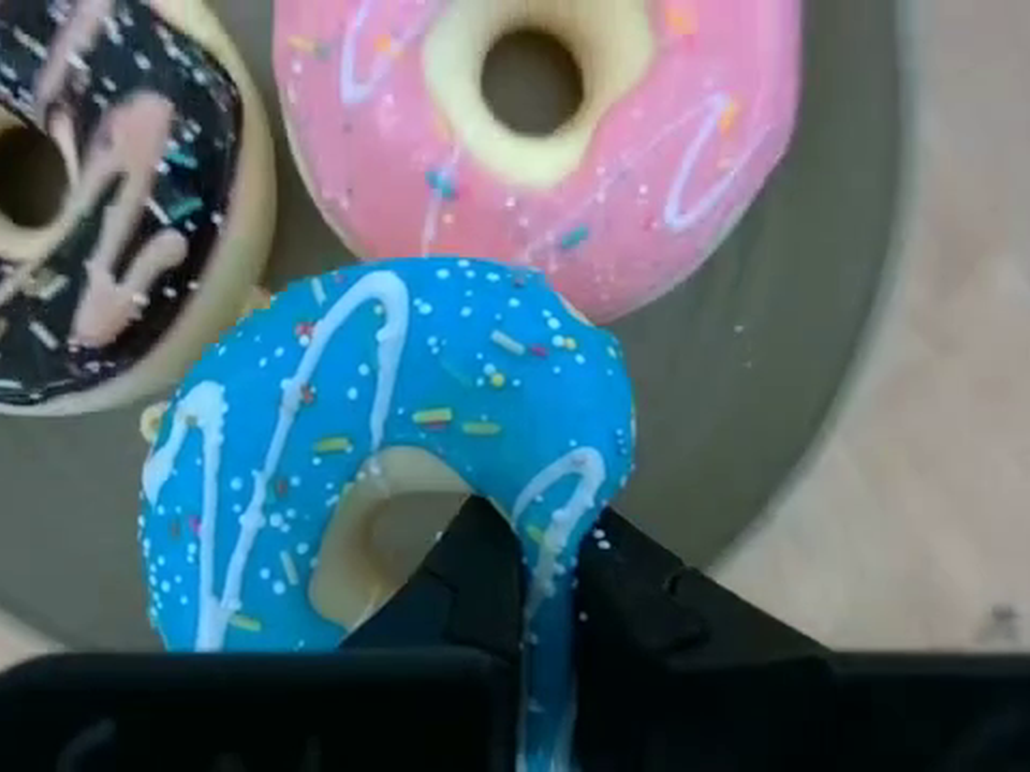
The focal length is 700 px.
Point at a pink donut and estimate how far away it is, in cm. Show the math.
Position in the image: (604, 202)
Opposite edges: (297, 160), (777, 160)
Size in pixels = 777 - 297 = 480 px
Real size: about 7.7 cm
Distance from the camera = focal length * real size / size in pixels = 700 * 7.7 / 480 = 11.2 cm
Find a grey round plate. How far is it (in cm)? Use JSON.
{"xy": [3, 490], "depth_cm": 14.5}
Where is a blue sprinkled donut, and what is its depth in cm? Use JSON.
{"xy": [419, 376], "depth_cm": 8.8}
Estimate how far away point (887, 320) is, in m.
0.141
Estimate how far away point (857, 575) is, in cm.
15.5
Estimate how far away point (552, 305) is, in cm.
9.1
